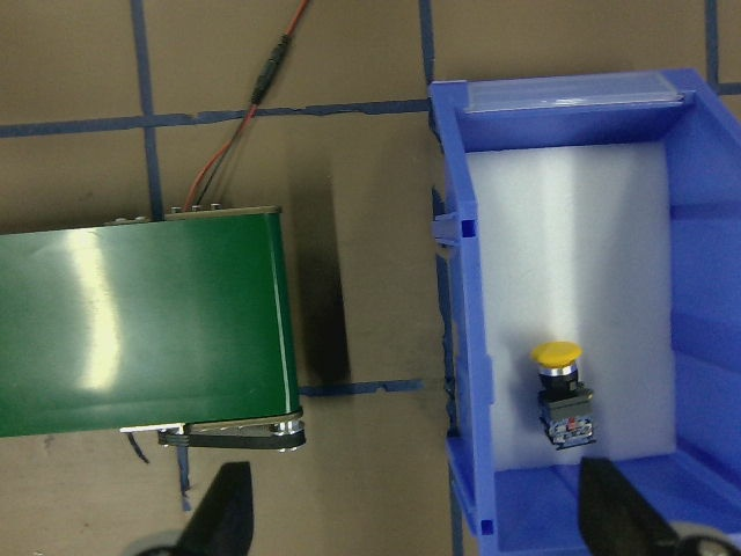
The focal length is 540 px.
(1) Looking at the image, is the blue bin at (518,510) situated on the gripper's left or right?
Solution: right
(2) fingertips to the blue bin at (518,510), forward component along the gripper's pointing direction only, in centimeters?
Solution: 22.3
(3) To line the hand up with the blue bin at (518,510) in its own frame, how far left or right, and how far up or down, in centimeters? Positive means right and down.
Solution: (9.4, 13.9)
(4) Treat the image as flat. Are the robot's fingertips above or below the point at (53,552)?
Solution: above
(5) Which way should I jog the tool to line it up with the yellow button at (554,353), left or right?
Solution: right
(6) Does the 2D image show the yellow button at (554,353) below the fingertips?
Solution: no
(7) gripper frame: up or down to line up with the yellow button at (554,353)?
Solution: down
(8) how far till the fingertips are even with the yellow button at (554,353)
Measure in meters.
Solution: 0.253
